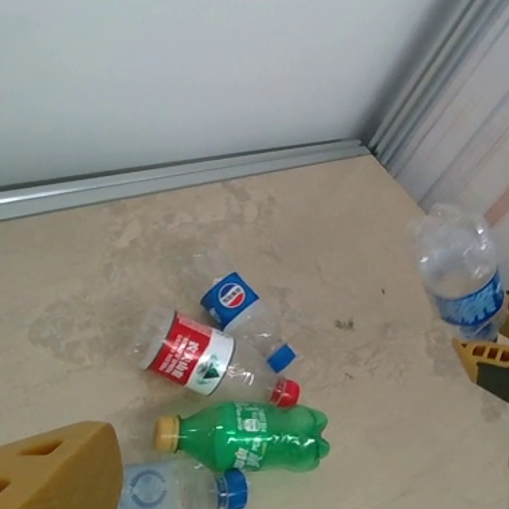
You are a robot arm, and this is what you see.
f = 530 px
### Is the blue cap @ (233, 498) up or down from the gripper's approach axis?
down

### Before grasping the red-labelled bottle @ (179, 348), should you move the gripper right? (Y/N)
N

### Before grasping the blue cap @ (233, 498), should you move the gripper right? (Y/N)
N

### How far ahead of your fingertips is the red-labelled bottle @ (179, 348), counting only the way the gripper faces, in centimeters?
about 31.9 cm

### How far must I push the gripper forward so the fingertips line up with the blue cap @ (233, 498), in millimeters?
about 232 mm

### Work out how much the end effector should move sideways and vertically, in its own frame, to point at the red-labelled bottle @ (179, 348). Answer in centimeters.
11.9 cm to the left and 22.1 cm down

